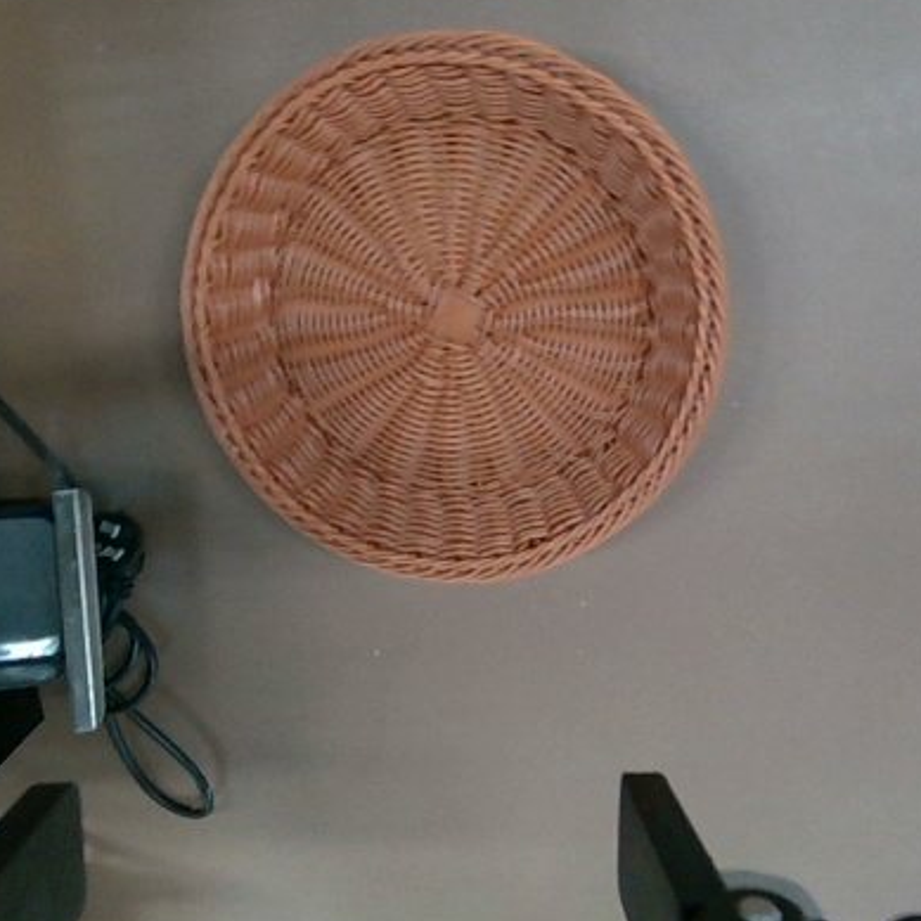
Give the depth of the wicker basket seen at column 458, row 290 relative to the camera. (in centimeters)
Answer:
Around 52.4 centimeters
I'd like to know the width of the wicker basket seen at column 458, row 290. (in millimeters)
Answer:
Around 290 millimeters
